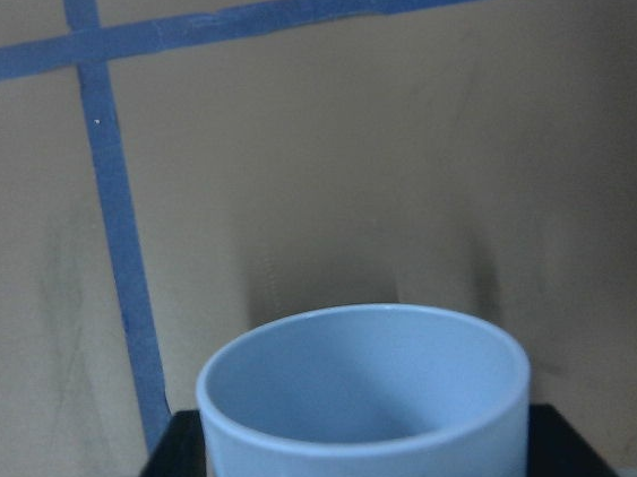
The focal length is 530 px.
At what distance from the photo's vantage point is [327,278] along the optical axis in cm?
17.1

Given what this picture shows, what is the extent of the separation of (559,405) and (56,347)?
0.551 feet

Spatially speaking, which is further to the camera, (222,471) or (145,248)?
(145,248)

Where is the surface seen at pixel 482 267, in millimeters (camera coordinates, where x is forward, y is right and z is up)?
(171, 53, -9)

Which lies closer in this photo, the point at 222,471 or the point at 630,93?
the point at 222,471

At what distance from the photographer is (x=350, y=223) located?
0.556 ft

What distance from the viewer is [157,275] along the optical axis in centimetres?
17.2

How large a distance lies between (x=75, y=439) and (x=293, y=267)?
0.308ft

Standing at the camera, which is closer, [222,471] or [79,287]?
[222,471]

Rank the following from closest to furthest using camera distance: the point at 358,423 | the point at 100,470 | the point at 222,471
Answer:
the point at 222,471 → the point at 358,423 → the point at 100,470

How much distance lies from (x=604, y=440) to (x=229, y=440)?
13.0cm

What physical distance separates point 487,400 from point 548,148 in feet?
0.27

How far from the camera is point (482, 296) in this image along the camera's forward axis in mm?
172

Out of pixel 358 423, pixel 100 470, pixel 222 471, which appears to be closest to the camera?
pixel 222 471

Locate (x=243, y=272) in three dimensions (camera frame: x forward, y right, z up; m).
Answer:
(0.171, -0.024, -0.011)

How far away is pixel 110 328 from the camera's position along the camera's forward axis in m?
0.17

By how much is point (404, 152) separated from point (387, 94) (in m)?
0.02

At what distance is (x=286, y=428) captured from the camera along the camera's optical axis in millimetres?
151

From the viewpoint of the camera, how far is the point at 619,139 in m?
0.17

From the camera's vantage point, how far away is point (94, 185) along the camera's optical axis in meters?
0.17

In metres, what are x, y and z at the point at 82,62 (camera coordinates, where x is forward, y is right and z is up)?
(0.165, -0.075, 0.056)

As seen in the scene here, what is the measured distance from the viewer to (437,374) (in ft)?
0.51

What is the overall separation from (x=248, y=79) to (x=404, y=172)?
0.06m
